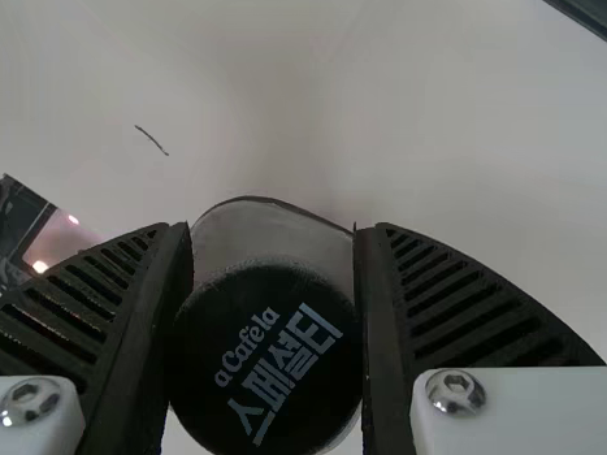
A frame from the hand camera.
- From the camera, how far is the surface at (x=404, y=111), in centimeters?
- The depth of the surface at (x=404, y=111) is 26.3 cm.
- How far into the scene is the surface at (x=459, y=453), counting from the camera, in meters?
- The camera sees the surface at (x=459, y=453) at a depth of 0.057 m.
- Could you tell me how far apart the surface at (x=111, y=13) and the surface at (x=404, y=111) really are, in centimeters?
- The distance from the surface at (x=111, y=13) to the surface at (x=404, y=111) is 15.9 cm.
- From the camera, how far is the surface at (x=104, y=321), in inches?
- The distance between the lens and the surface at (x=104, y=321) is 3.4 in.
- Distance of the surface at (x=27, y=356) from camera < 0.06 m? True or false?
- False.
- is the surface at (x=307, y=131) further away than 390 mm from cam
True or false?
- False.
